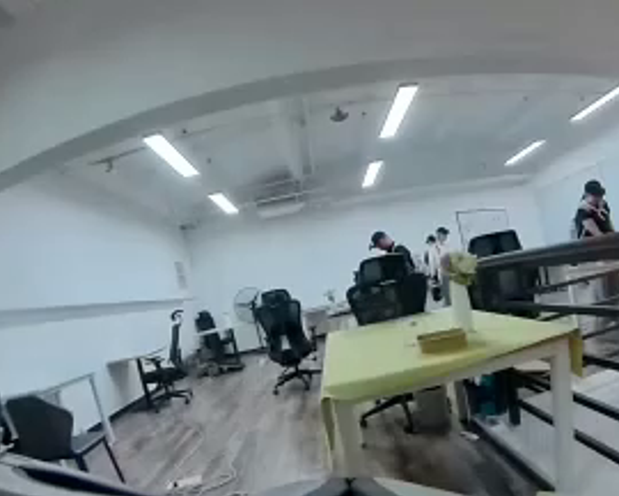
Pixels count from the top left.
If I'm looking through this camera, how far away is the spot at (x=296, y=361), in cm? ~365.4 cm.
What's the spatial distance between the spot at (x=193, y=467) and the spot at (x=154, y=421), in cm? ~177.8 cm.
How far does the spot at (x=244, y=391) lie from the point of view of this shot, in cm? ~410.1 cm.
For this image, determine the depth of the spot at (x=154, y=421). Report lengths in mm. ~3543 mm.
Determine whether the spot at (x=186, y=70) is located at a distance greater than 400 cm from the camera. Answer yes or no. No.
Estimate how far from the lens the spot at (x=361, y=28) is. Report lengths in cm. ~176.9 cm.
